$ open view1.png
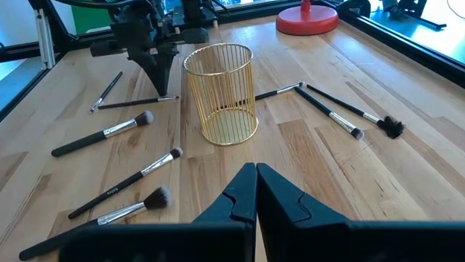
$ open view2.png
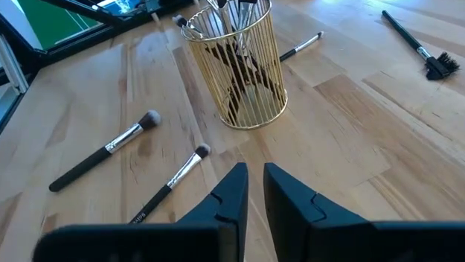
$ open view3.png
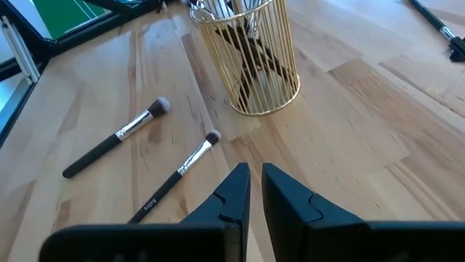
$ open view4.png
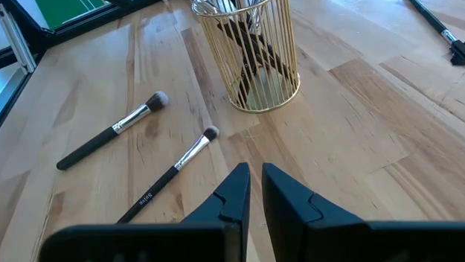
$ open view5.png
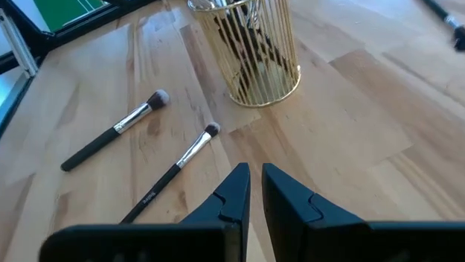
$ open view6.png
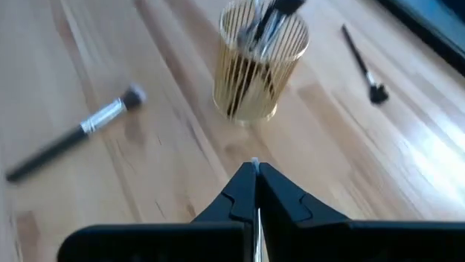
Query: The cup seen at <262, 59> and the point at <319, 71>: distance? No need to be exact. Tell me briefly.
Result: That's roughly 18 centimetres.
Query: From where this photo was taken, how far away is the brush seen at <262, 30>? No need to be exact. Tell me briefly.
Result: 23 centimetres.
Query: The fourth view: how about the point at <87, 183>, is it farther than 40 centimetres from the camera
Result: nope
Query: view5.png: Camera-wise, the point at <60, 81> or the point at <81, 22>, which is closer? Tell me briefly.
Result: I'd say the point at <60, 81>.
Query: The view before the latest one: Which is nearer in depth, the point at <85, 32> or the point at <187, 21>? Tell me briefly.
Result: The point at <187, 21> is nearer.
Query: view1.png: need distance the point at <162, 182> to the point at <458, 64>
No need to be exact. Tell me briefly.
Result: I get 46 centimetres.
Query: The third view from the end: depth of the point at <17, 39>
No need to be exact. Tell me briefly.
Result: 52 centimetres or so.
